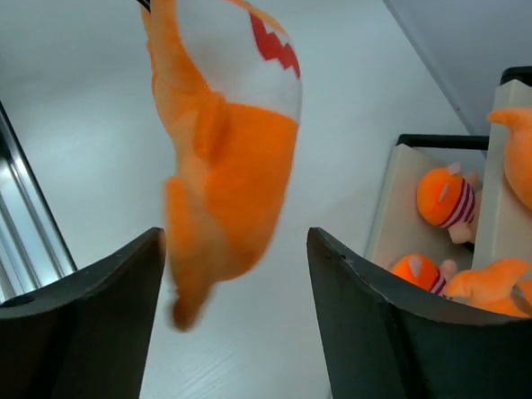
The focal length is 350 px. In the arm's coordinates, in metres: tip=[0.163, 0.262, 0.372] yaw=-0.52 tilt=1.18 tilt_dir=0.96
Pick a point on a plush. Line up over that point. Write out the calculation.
Plush: at (515, 118)
Going straight down, the gripper lands at: (181, 275)
Offset right in the picture ≈ 0.278 m
Offset up in the picture ≈ 0.128 m
Picture right, in the arm's axes = (cos(yaw), sin(yaw)) = (cos(-0.52), sin(-0.52)) = (0.868, -0.497)
Picture up, in the arm's axes = (-sin(yaw), cos(yaw)) = (0.497, 0.868)
Move = offset right × picture right + offset up × picture up = 0.278 × (0.868, -0.497) + 0.128 × (0.497, 0.868) = (0.305, -0.027) m
Goal = tip + move = (0.163, 0.262) + (0.305, -0.027) = (0.468, 0.235) m
Distance to move = √(0.305² + (-0.027)²) = 0.306 m
Already lined up (within 0.02 m)? 0.306 ≥ 0.02, so no
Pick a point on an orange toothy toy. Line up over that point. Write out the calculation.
Orange toothy toy: at (417, 269)
Going straight down, the gripper lands at: (181, 275)
Offset right in the picture ≈ 0.297 m
Offset up in the picture ≈ 0.005 m
Picture right, in the arm's axes = (cos(yaw), sin(yaw)) = (cos(-0.52), sin(-0.52)) = (0.868, -0.497)
Picture up, in the arm's axes = (-sin(yaw), cos(yaw)) = (0.497, 0.868)
Move = offset right × picture right + offset up × picture up = 0.297 × (0.868, -0.497) + 0.005 × (0.497, 0.868) = (0.260, -0.143) m
Goal = tip + move = (0.163, 0.262) + (0.260, -0.143) = (0.423, 0.119) m
Distance to move = √(0.260² + (-0.143)²) = 0.297 m
Already lined up (within 0.02 m)? 0.297 ≥ 0.02, so no
